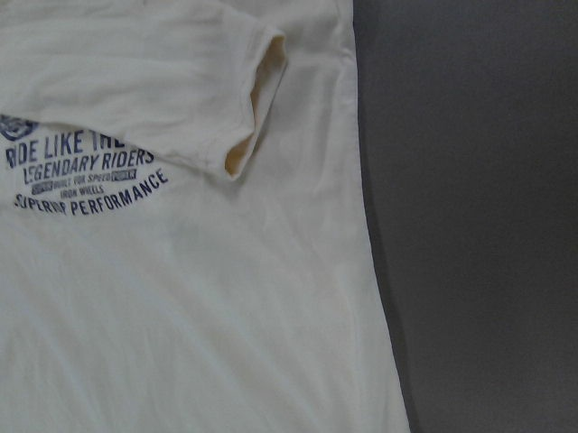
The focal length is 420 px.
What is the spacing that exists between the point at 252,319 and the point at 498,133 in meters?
0.17

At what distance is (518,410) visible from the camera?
0.714 feet

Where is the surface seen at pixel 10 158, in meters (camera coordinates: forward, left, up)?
(0.307, 0.206, 0.042)

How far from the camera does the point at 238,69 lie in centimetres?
25.1

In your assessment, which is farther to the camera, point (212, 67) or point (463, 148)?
point (212, 67)

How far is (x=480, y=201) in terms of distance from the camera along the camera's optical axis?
21.8 cm

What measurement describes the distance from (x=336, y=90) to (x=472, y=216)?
100 millimetres

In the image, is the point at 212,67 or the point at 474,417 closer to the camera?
the point at 474,417

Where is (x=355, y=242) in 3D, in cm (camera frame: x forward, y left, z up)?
(23.5, -3.7, -1.5)

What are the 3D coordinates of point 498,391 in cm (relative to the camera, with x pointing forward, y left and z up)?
(22.0, -11.0, -9.4)

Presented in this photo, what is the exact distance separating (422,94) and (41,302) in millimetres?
297

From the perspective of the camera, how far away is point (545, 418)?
0.702 ft

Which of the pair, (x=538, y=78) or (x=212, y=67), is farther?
(x=212, y=67)

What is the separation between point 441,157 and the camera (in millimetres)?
222

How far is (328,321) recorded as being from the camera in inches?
9.57

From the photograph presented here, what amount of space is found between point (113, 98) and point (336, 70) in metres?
0.15

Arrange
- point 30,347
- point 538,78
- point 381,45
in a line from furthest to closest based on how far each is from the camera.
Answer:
point 30,347, point 381,45, point 538,78

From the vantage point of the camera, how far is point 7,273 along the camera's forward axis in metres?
0.32

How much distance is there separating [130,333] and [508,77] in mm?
277

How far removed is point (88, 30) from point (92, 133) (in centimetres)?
6.9

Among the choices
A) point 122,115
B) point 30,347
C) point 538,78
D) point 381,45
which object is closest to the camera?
point 538,78

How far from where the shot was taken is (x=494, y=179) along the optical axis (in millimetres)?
215

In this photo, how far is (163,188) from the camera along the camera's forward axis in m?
0.27
